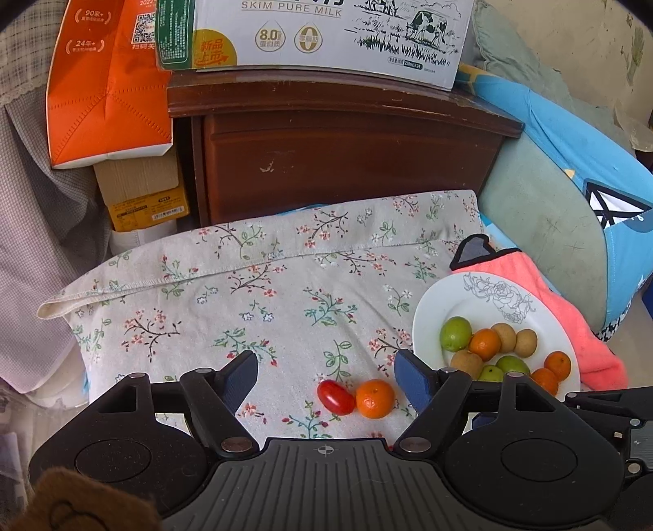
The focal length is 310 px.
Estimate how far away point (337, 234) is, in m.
0.329
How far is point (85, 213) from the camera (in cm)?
34.0
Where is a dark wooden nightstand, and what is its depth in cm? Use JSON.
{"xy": [347, 163], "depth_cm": 32.6}
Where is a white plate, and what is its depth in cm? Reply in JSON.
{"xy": [469, 294], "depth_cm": 29.9}
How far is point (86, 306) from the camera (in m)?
0.248
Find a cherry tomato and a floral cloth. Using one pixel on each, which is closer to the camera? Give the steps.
Cherry tomato: at (335, 397), depth ≈ 20.3 cm
Floral cloth: at (244, 286), depth ≈ 28.4 cm
Compare the depths: 20.3 < 28.4
Answer: cherry tomato
